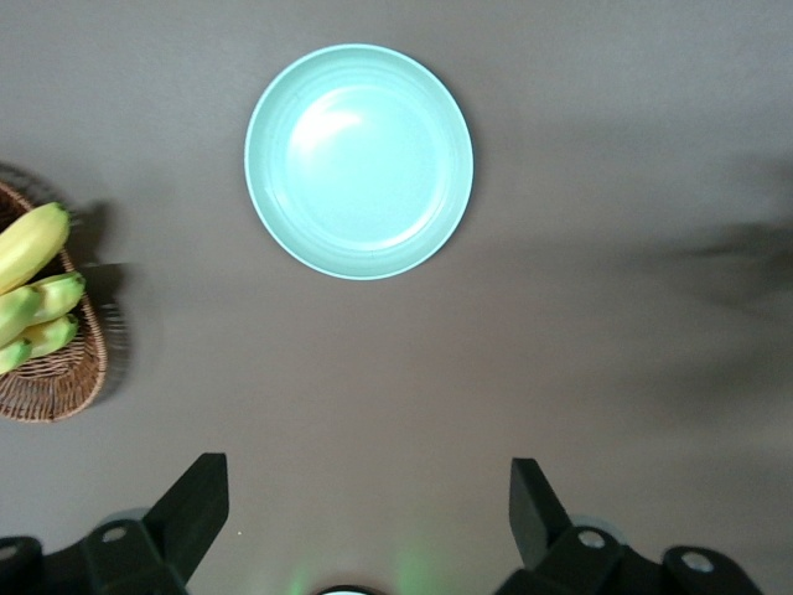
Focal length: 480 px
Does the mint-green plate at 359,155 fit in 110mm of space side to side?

nope

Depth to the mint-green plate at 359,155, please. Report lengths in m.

0.430m

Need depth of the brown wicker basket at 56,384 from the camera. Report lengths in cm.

52.8cm

